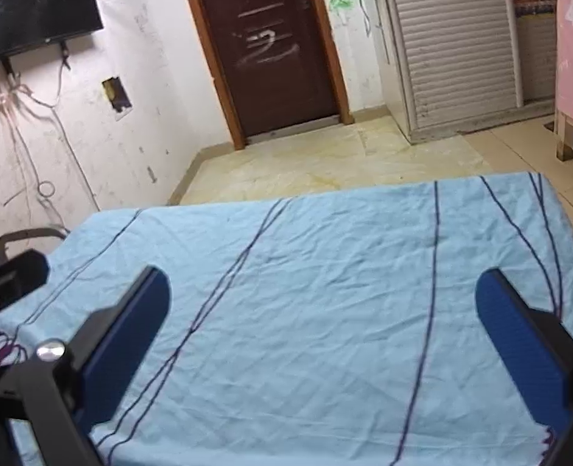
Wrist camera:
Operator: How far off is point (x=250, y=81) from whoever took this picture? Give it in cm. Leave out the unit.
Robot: 254
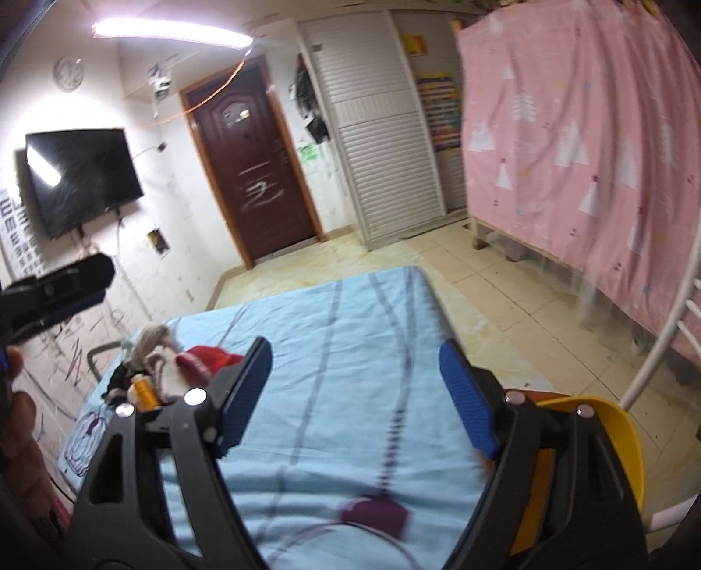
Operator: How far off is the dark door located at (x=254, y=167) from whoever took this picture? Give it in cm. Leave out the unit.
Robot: 237
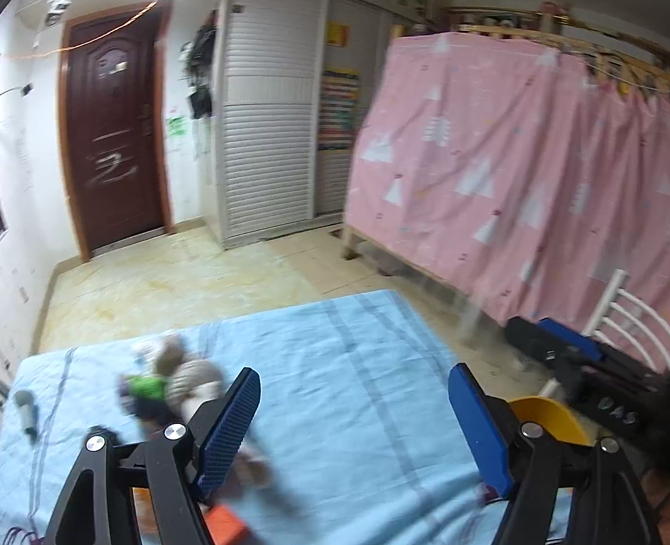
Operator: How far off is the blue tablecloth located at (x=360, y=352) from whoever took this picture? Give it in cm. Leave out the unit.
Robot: 32
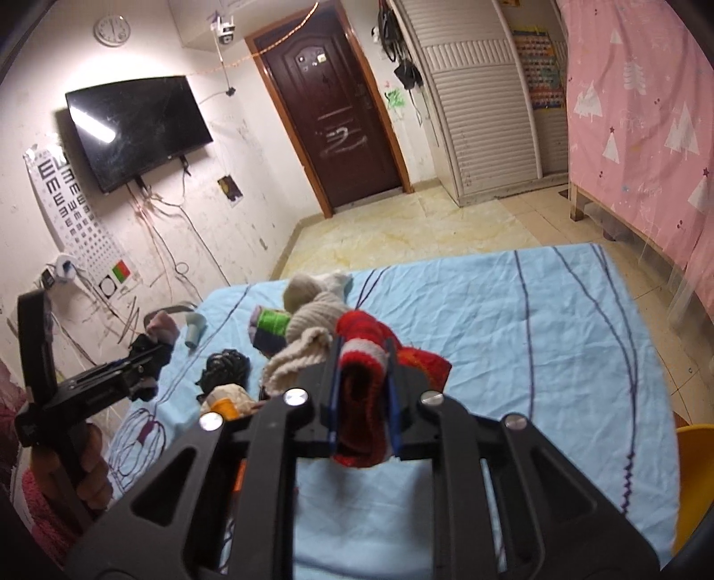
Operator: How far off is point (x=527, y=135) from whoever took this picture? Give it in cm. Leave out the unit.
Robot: 155
